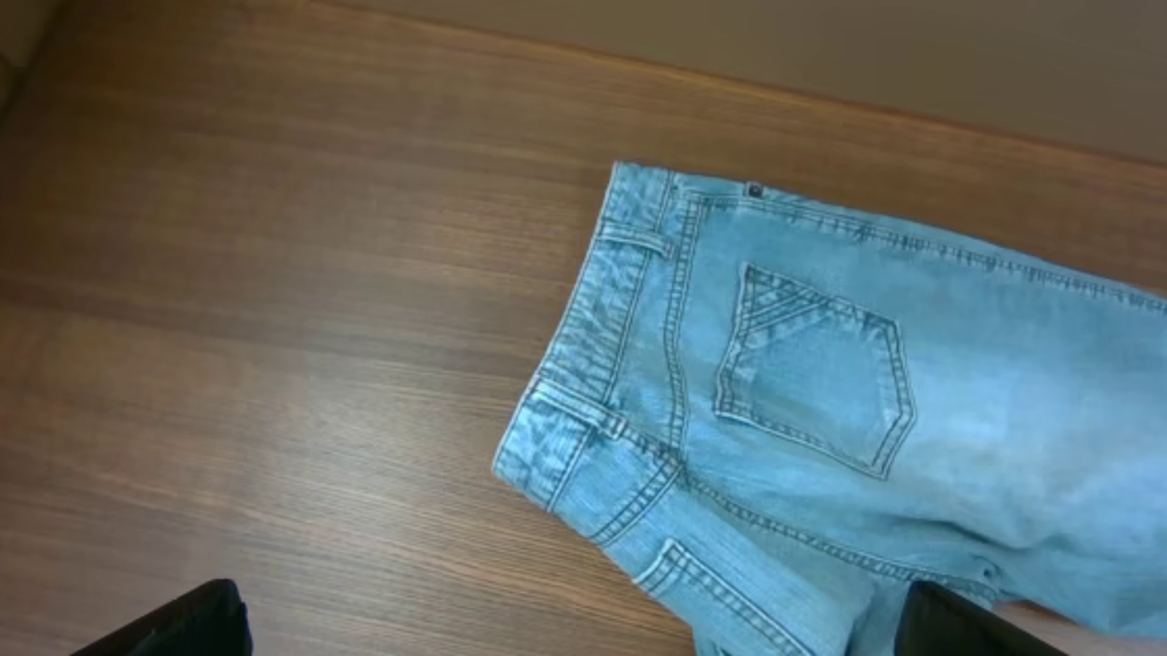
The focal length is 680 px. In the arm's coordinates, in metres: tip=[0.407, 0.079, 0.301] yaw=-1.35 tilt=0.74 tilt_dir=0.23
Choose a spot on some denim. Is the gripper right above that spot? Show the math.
Denim: pixel (856, 407)
Going straight down, the gripper lands at: (579, 585)
Error right in the picture ≈ 0.174 m
Error up in the picture ≈ 0.109 m
Picture right, in the arm's axes = (cos(yaw), sin(yaw)) = (cos(-1.35), sin(-1.35)) = (0.219, -0.976)
Picture up, in the arm's axes = (-sin(yaw), cos(yaw)) = (0.976, 0.219)
Move = error right * picture right + error up * picture up = 0.174 * (0.219, -0.976) + 0.109 * (0.976, 0.219) = (0.144, -0.146) m
Goal = tip + move = (0.407, 0.079) + (0.144, -0.146) = (0.551, -0.067) m
Distance to move = sqrt(0.144^2 + (-0.146)^2) = 0.205 m
Lined up (within 0.02 m)? 0.205 >= 0.02, so no
